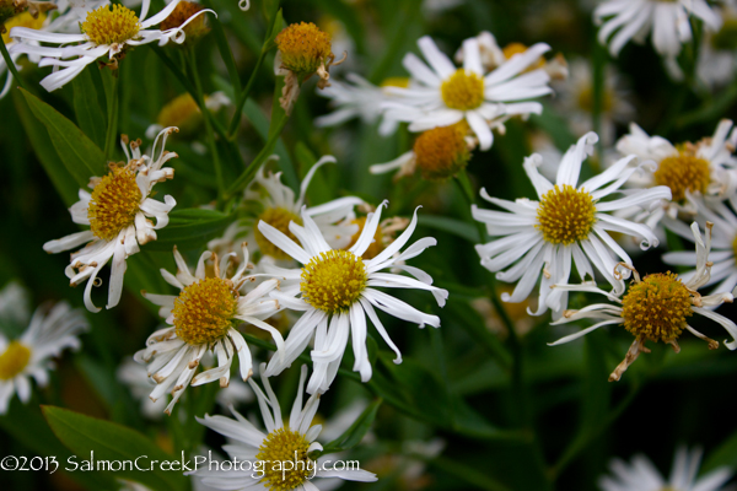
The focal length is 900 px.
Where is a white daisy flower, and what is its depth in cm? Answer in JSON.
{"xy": [563, 228], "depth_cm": 12.1}
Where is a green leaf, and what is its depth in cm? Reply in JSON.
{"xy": [68, 141], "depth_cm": 11.8}
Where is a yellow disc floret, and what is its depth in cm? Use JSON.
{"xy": [113, 203], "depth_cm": 11.5}
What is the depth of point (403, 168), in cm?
14.3
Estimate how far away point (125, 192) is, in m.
0.12
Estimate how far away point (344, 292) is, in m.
0.12
